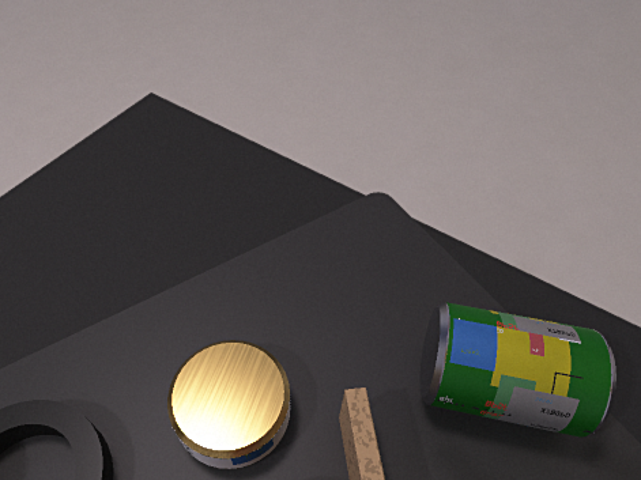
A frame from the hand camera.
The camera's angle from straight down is 39 deg.
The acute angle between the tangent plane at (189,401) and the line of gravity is 90 deg.
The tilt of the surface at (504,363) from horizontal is 26 deg.
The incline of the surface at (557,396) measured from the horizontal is 47 deg.
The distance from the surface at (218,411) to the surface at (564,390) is 222 millimeters.
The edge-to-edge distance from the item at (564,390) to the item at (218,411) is 93 millimeters.
